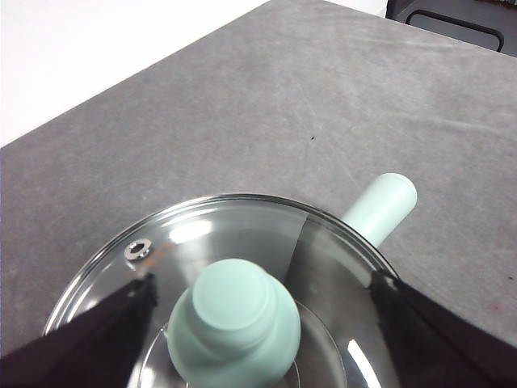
How far must the fingertips go to be at the lid seen at <325, 264>?
[A] 7.1 cm
[B] 13.2 cm
[C] 3.8 cm
=> [A] 7.1 cm
